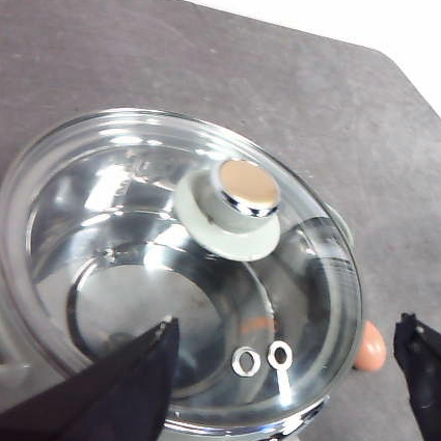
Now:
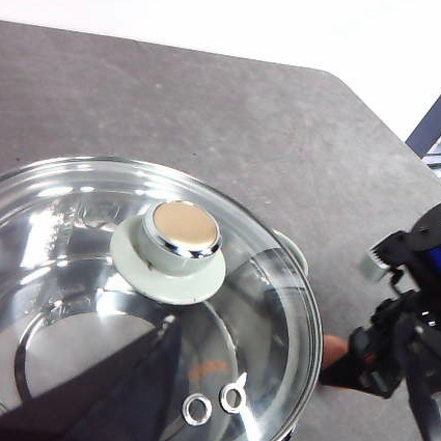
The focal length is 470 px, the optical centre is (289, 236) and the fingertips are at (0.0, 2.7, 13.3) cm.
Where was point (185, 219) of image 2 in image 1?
[248, 178]
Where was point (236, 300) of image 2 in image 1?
[277, 268]
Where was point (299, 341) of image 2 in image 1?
[341, 311]
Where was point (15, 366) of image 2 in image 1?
[67, 302]
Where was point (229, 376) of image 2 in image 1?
[269, 337]
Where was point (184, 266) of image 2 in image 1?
[242, 223]
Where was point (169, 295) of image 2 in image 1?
[225, 249]
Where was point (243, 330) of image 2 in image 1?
[282, 297]
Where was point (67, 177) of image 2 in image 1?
[134, 129]
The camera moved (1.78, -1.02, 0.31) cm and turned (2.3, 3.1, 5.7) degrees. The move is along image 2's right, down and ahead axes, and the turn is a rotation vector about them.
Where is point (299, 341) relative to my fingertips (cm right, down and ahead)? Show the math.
In image 1: (341, 311)
Lens distortion: small
Without the rotation = (341, 311) rotated by (-2.3, -3.1, -5.7) degrees = (324, 326)
Disparity in x = 324 - 299 = 25 px
Pixels from centre = 324 - 289 = 35 px
Depth = (focal length · move right - pixels from centre · move ahead) / disparity = (470 · 1.78 - 35 · 0.31) / 25 = (836.6 - 10.85) / 25 = 825.75 / 25 = 33.0 cm
Right of the camera = (x - centre x) · depth / focal length = (299 - 289) · 33.0 / 470 = 0.7 cm
Down from the camera = (y - centre y) · depth / focal length = (341 - 236) · 33.0 / 470 = 7.4 cm
From the fingertips = (right, down, depth) - fingertips = (0.7, 7.4, 33.0) - (0.0, 2.7, 13.3) = (0.7, 4.7, 19.7) cm
Would closing now pinch that exact spot? no
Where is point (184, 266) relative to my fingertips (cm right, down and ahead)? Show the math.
In image 1: (242, 223)
Lens distortion: small
Without the rotation = (242, 223) rotated by (-2.3, -3.1, -5.7) degrees = (216, 248)
Disparity in x = 216 - 184 = 32 px
Pixels from centre = 216 - 289 = -73 px
Depth = (focal length · move right - pixels from centre · move ahead) / disparity = (470 · 1.78 - (-73) · 0.31) / 32 = (836.6 - (-22.63)) / 32 = 859.23 / 32 = 26.9 cm
Right of the camera = (x - centre x) · depth / focal length = (184 - 289) · 26.9 / 470 = -6.0 cm
Down from the camera = (y - centre y) · depth / focal length = (266 - 236) · 26.9 / 470 = 1.7 cm
From the fingertips = (right, down, depth) - fingertips = (-6.0, 1.7, 26.9) - (0.0, 2.7, 13.3) = (-6.0, -1.0, 13.6) cm
Would closing now pinch that exact spot? no
